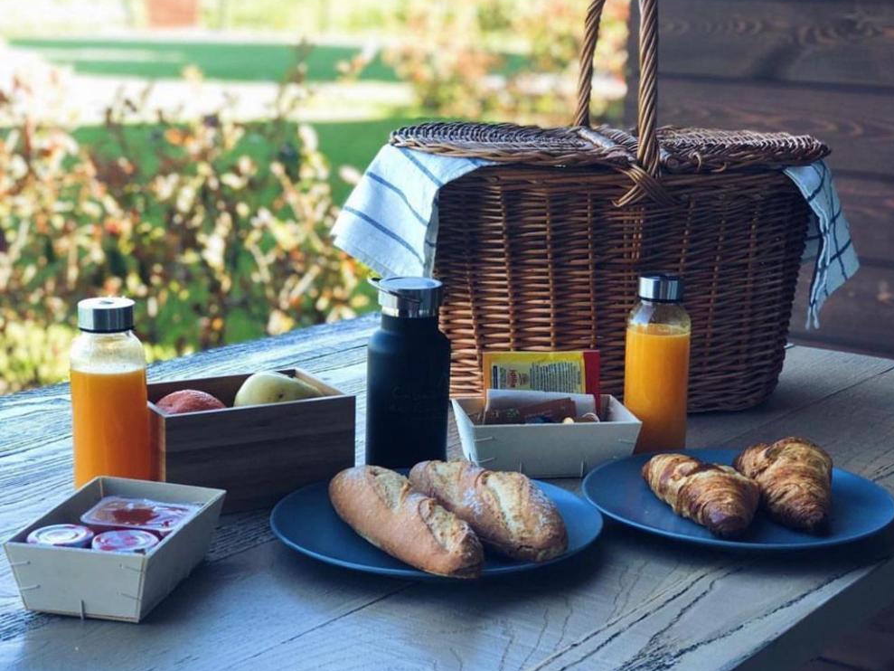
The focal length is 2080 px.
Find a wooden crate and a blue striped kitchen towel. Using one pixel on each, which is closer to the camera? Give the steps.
Wooden crate: pixel (254, 441), depth ~ 175.7 cm
Blue striped kitchen towel: pixel (413, 219), depth ~ 200.7 cm
Comparison: 175.7 < 200.7
Closer: wooden crate
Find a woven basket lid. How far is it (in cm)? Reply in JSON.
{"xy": [612, 146], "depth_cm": 204.1}
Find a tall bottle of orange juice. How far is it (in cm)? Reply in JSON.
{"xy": [108, 393], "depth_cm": 172.3}
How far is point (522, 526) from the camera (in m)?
1.651
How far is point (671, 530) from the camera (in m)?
1.728
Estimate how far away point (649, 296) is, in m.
1.895
